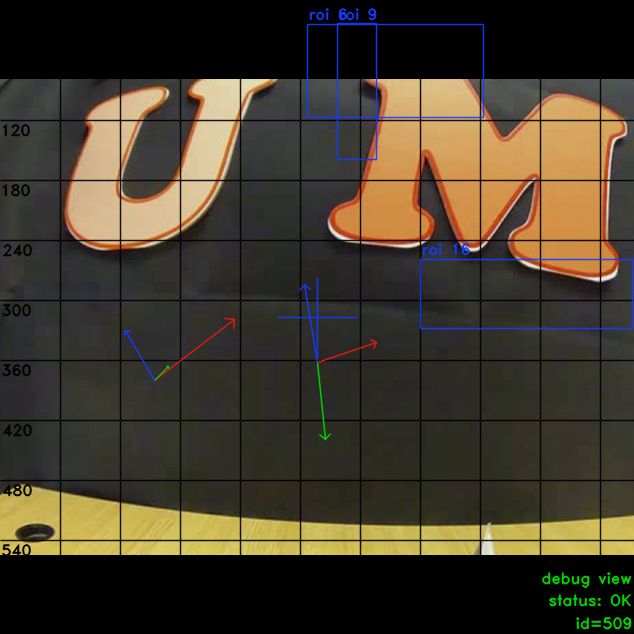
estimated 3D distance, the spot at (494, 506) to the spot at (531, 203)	46.7 cm
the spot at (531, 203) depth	48.4 cm
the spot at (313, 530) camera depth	50.0 cm
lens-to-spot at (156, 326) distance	52.6 cm
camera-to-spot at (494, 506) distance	50.3 cm
